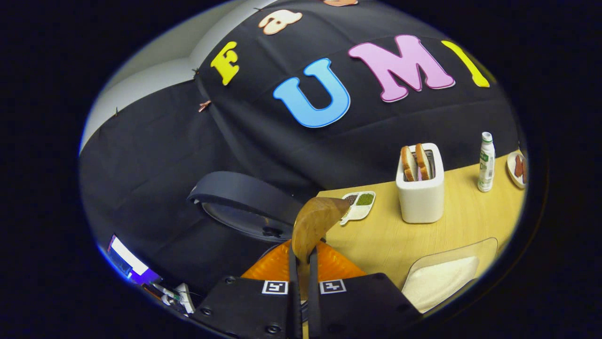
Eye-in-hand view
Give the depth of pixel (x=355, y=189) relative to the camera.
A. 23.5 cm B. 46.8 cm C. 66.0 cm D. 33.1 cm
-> C
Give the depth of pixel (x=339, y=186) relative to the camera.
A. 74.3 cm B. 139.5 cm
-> A
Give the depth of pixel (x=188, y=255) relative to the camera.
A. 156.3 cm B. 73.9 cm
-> B
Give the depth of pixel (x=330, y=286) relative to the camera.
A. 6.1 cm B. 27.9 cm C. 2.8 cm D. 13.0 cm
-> A
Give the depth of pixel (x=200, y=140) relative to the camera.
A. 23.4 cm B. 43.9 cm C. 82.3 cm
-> C
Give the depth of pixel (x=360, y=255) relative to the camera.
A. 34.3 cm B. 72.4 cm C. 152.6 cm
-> A
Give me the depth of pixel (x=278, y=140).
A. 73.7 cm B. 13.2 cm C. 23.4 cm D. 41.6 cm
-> A
